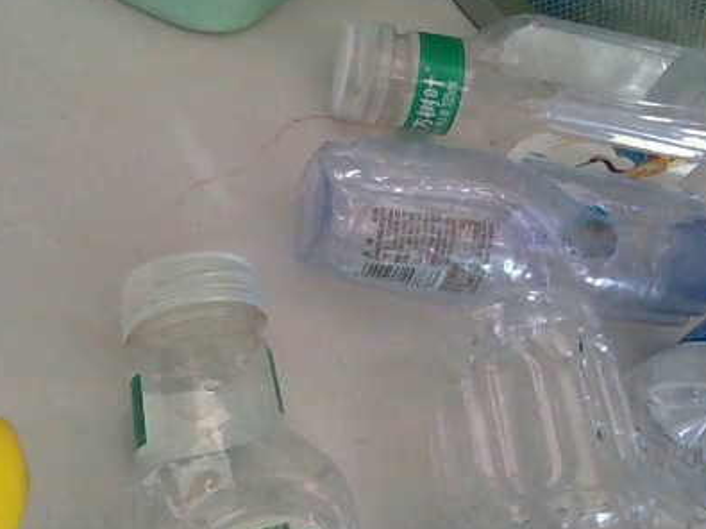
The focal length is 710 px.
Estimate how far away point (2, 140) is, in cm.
24.2
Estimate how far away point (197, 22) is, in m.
0.29
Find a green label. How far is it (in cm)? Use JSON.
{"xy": [438, 93], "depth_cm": 27.2}
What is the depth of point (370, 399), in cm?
23.8
